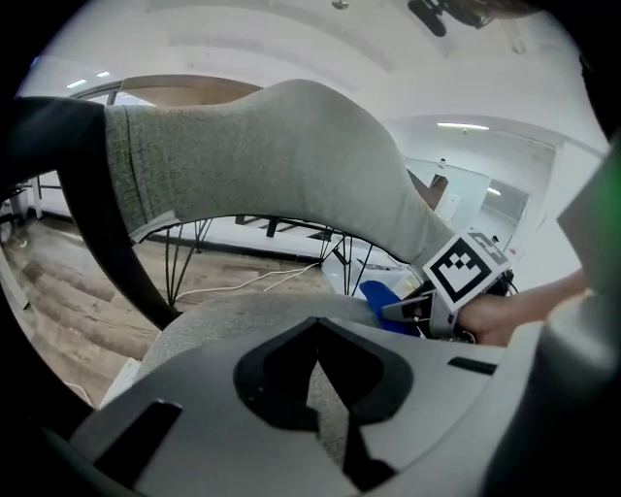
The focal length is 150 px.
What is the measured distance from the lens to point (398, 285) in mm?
1043

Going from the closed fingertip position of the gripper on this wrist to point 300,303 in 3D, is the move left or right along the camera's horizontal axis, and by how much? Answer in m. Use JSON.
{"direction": "left", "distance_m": 0.027}

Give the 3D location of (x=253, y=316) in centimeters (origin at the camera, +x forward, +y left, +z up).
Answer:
(16.6, 7.4, -8.6)

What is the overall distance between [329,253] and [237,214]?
34.99 inches

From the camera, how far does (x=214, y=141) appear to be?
0.396ft

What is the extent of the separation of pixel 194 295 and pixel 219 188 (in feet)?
2.14

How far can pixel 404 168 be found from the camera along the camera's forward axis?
0.26 meters

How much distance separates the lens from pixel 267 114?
0.503 ft

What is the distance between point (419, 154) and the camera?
9.897ft

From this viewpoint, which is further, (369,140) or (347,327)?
(369,140)

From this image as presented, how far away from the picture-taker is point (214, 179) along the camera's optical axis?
144mm

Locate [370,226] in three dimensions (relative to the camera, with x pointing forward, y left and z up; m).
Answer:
(0.297, -0.121, 0.045)

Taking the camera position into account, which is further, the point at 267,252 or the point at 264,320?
the point at 267,252

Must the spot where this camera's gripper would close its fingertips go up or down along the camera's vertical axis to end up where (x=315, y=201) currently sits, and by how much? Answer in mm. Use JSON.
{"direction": "up", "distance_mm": 140}

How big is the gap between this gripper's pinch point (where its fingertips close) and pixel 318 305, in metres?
0.12

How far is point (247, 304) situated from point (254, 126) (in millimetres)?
236

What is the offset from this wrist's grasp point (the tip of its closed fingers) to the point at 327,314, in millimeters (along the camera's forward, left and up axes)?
(99, -14, -48)

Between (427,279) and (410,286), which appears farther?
(410,286)

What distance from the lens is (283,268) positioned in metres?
0.97

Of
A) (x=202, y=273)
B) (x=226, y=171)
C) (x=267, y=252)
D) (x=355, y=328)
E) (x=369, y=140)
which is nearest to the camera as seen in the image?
(x=355, y=328)

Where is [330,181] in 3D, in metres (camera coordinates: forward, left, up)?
(0.253, -0.032, 0.123)

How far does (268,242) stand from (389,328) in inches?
36.91

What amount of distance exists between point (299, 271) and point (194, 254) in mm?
686

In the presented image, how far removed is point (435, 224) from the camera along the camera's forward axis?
0.790ft

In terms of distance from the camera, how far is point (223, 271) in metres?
0.75

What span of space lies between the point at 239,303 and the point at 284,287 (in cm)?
67.2

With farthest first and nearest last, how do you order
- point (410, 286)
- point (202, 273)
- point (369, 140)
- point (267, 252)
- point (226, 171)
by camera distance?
point (410, 286) > point (267, 252) > point (202, 273) > point (369, 140) > point (226, 171)
